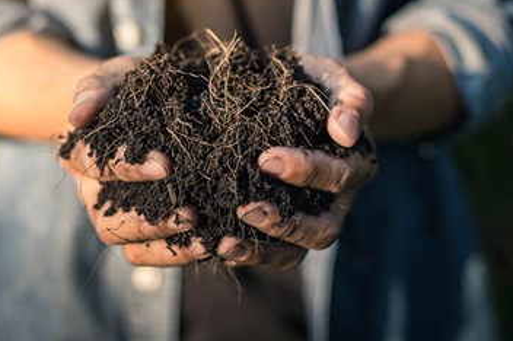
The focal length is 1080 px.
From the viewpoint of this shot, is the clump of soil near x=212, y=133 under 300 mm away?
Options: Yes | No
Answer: No
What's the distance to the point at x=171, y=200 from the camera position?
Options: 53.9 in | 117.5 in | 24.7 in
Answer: 24.7 in
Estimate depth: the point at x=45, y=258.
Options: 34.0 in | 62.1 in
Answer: 34.0 in
